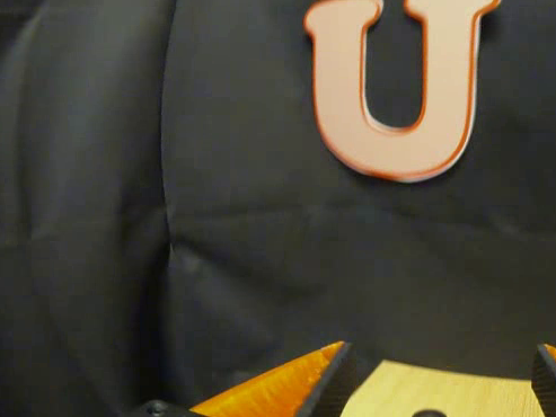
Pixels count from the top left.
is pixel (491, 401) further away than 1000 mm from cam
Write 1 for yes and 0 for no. 0
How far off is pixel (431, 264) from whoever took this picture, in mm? Its depth is about 478 mm.
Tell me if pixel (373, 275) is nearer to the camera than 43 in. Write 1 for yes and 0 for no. 1
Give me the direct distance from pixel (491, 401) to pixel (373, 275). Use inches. ~12.8 in
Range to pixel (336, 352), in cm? That's 14.4 cm.
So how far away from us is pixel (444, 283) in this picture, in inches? It's roughly 18.7 in from the lens.
